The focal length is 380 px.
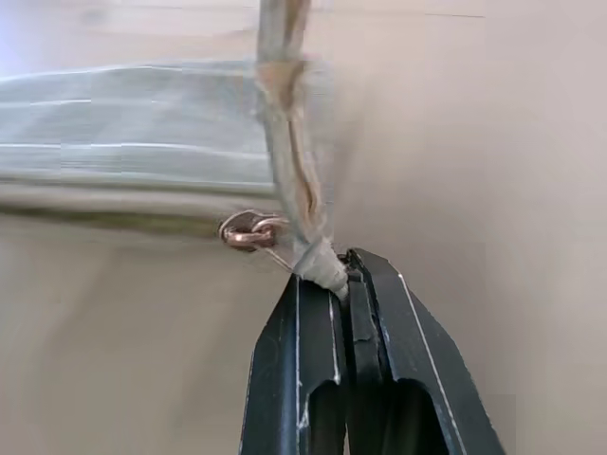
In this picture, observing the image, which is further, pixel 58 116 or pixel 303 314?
pixel 58 116

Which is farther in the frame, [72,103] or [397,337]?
[72,103]

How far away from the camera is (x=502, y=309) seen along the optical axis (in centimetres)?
10.6

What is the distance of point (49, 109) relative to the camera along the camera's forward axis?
16.9 cm

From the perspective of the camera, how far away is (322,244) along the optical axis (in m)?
0.073

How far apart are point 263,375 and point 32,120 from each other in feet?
0.560

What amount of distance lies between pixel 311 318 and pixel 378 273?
18 mm

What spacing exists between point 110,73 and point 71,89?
2.0 centimetres

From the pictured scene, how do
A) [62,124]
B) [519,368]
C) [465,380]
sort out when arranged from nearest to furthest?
1. [465,380]
2. [519,368]
3. [62,124]

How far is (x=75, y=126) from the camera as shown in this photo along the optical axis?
156 mm

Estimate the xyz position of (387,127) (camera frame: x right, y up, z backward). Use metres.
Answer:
(0.037, 0.041, -0.155)

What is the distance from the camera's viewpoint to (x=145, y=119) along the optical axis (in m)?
0.153

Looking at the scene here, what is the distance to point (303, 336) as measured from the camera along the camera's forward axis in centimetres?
6.1

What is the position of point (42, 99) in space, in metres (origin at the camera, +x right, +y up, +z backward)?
(-0.122, 0.061, -0.177)

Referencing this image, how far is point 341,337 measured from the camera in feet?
0.207

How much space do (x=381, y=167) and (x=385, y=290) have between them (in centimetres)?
8.2

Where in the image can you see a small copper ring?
(248, 232)

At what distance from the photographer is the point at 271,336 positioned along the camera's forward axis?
0.063m
